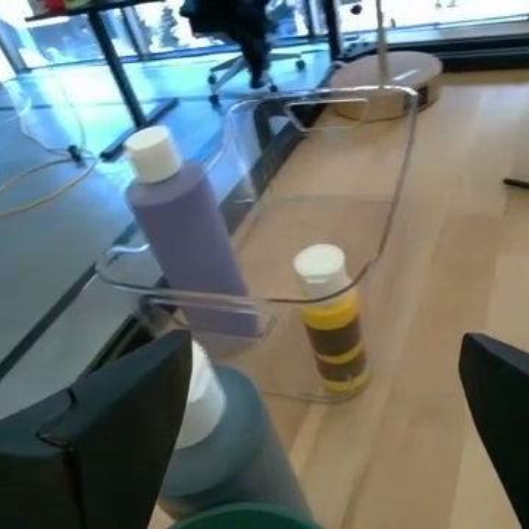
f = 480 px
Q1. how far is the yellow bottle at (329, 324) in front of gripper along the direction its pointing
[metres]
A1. 0.142 m

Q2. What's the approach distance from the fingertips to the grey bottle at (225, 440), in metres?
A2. 0.024 m

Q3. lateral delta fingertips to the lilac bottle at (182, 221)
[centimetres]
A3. 6.8 cm left

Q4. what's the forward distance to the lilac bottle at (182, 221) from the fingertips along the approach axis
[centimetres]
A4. 17.3 cm

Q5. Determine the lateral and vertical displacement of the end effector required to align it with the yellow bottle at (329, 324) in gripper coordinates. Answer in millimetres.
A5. 17 mm right, 64 mm down

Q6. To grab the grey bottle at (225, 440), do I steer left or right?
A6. left

